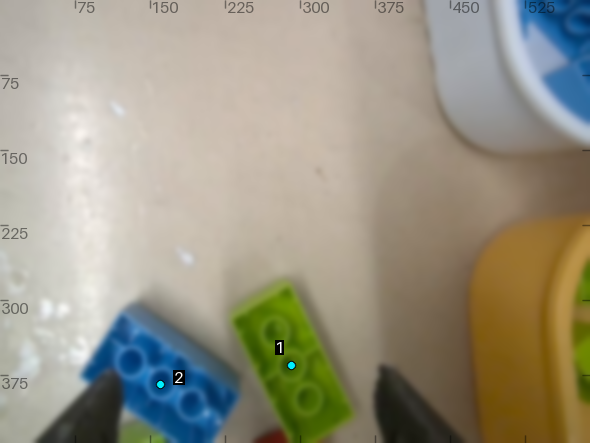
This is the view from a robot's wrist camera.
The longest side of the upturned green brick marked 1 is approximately 6.7cm.
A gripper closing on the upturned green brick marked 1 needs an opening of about 3.2cm.
